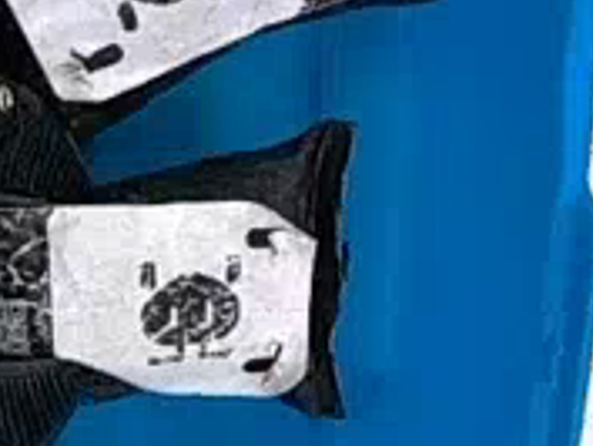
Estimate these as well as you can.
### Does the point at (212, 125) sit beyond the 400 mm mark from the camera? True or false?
False.

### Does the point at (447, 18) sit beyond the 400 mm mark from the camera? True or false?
False.

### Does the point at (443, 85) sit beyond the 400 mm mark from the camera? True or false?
False.

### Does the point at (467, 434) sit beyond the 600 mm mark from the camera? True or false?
False.

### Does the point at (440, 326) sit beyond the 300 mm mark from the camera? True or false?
False.

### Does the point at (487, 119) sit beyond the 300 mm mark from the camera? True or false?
False.

